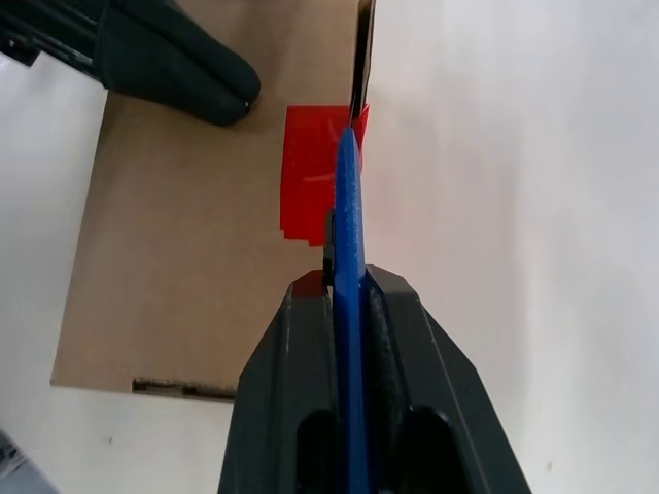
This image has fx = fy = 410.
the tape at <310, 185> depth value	13.0 cm
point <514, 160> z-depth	19.9 cm
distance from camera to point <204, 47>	12.1 cm
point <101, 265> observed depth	13.0 cm
